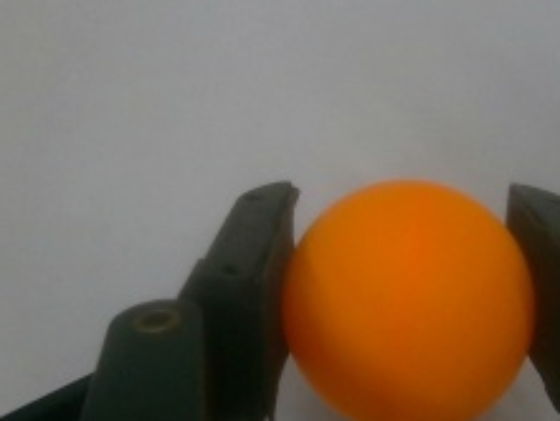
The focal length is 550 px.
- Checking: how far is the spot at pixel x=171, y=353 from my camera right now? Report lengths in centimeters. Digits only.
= 6.5
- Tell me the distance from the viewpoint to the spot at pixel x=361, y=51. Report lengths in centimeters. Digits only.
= 16.6
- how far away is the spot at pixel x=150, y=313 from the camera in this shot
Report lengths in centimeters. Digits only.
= 7.3
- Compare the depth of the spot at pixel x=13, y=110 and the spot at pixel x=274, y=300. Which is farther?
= spot at pixel x=13, y=110
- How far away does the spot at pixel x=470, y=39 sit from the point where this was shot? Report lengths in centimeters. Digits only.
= 16.2
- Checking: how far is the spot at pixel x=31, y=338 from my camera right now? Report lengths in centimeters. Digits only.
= 14.4
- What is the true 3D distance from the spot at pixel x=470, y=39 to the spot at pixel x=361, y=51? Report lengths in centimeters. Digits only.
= 3.4
